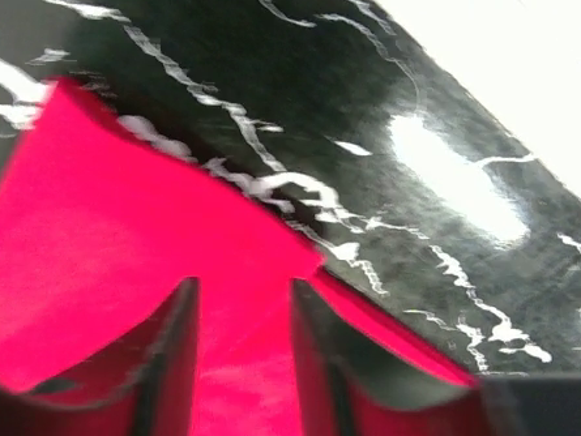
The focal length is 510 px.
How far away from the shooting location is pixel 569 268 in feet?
0.61

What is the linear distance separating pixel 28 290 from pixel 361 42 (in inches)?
6.40

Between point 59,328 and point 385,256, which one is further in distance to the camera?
point 59,328

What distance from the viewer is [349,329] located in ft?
0.34

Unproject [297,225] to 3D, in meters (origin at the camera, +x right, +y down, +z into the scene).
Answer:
(0.002, 0.003, 0.187)

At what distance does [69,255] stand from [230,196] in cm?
7.2

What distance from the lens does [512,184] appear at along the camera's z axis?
174 millimetres

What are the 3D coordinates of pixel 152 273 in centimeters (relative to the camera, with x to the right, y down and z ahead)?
(-5.5, 2.2, 19.8)

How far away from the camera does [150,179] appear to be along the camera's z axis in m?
0.18

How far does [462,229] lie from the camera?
0.599 feet

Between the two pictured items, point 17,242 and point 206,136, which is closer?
point 206,136

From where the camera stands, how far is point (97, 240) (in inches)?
7.61

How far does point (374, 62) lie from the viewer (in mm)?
159

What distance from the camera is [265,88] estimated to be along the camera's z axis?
0.541 ft

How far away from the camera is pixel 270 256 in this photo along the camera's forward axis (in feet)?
0.62

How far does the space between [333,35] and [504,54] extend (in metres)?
0.05

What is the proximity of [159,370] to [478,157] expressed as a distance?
0.13m

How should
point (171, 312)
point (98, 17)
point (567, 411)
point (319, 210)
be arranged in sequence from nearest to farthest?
point (567, 411) → point (171, 312) → point (98, 17) → point (319, 210)

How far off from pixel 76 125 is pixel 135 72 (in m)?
0.03

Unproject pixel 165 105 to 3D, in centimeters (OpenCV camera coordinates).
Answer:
(-4.2, -3.8, 17.0)

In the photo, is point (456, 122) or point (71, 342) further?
point (71, 342)

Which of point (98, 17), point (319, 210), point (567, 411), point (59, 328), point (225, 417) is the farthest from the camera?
point (225, 417)

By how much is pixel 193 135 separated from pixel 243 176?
0.88 inches
